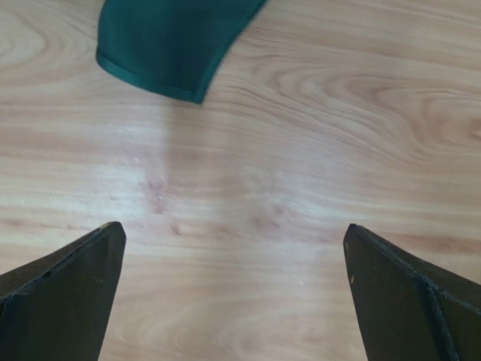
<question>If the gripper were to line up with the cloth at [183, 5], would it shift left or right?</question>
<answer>Left.</answer>
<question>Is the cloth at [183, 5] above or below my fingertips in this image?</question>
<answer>Above.</answer>
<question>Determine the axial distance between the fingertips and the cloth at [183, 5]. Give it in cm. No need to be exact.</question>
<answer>Approx. 16cm.</answer>
